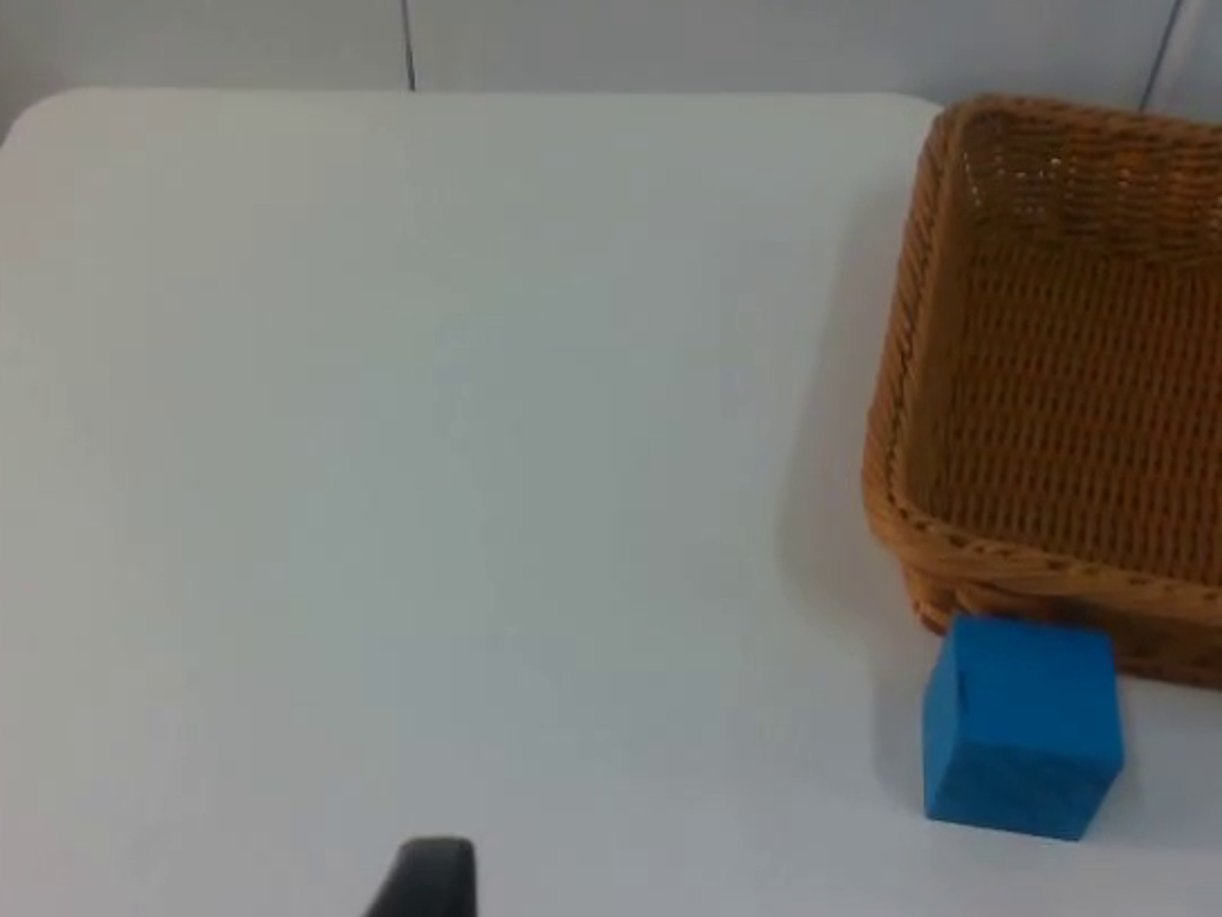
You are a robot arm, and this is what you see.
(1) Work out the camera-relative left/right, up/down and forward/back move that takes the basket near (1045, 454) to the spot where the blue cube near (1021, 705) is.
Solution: Left by 56 mm, down by 86 mm, back by 126 mm.
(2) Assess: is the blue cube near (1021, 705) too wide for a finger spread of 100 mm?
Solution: No.
